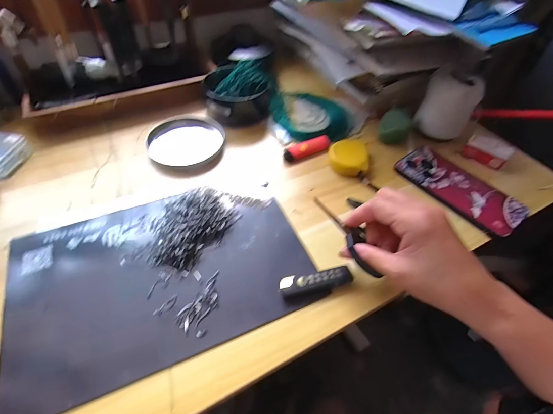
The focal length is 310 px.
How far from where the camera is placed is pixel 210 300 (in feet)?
1.012

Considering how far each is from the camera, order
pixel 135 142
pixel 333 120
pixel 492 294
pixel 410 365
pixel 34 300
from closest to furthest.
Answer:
pixel 492 294, pixel 34 300, pixel 135 142, pixel 333 120, pixel 410 365

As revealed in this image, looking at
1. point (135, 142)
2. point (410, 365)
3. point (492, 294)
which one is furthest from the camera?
point (410, 365)

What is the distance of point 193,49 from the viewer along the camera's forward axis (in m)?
0.587

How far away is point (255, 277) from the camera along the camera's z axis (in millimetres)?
327

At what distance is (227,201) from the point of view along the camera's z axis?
0.391 metres

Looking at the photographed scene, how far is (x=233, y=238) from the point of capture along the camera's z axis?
1.183ft

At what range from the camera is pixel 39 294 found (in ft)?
0.991

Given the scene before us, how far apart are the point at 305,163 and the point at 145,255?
247 millimetres

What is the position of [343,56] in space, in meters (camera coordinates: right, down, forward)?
(0.108, -0.244, 0.495)

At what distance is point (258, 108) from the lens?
1.681ft

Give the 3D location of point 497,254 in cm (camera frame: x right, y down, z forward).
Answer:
(99.2, 21.4, 137.0)

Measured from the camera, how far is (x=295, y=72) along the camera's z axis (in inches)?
25.37

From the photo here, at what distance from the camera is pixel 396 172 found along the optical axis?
17.60 inches

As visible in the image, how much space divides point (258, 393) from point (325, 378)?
21.9 cm

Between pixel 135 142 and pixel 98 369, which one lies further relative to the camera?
pixel 135 142

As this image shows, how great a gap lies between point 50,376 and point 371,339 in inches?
39.51

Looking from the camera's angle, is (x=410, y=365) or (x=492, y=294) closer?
(x=492, y=294)

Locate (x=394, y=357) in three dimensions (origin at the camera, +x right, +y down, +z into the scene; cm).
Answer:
(40.0, 51.3, 103.9)

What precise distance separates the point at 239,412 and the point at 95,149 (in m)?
0.858

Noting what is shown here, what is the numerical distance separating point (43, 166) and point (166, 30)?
0.981 ft

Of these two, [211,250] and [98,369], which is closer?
[98,369]

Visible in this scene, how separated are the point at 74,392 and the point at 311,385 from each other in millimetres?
884
